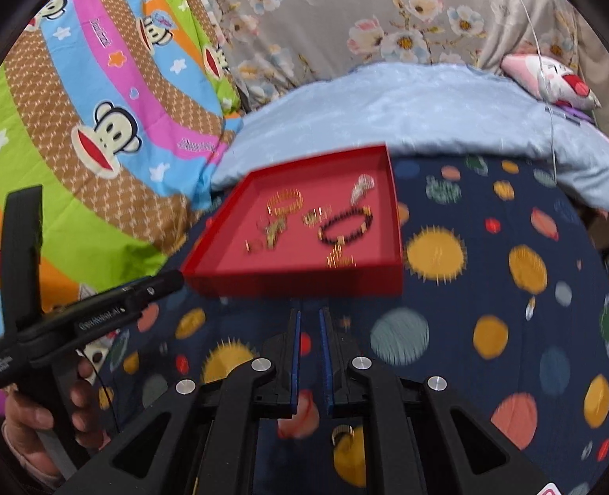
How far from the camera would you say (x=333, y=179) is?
0.386 m

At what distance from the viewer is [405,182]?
325 mm

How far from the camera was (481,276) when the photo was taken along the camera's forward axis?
0.186 meters

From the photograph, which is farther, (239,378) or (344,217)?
(344,217)

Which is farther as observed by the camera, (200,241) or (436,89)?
(436,89)

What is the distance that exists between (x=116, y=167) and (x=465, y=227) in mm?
655

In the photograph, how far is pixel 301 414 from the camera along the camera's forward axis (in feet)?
0.523

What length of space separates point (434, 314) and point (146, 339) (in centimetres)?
34.7

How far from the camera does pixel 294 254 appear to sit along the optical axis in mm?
292

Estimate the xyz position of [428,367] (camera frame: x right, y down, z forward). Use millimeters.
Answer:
(95, 91, 153)

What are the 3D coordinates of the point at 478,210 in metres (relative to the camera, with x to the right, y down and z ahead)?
(0.213, -0.048, 0.242)

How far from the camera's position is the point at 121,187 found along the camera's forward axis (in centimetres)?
40.8

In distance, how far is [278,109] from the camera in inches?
33.01

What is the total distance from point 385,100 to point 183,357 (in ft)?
2.384

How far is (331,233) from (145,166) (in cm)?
49.5

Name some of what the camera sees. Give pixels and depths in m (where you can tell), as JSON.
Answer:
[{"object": "tray", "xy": [299, 281], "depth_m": 0.216}, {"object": "small gold ring", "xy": [343, 432]}]

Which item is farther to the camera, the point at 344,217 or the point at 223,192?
the point at 223,192

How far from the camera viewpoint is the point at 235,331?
0.237 metres
